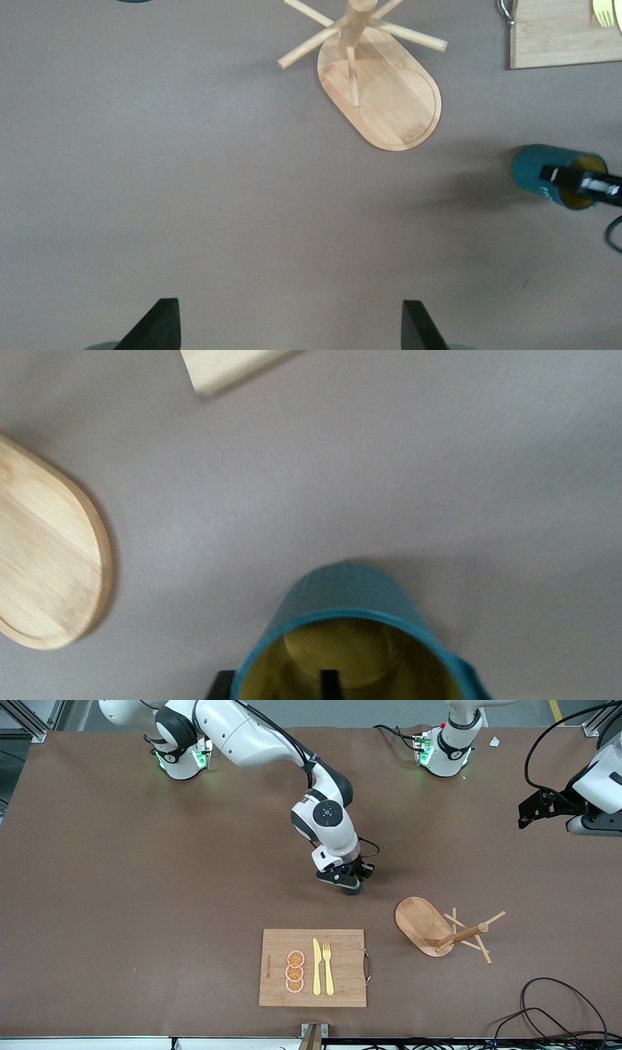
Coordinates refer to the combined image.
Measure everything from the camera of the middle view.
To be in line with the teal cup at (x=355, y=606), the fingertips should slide 3 cm to the right.
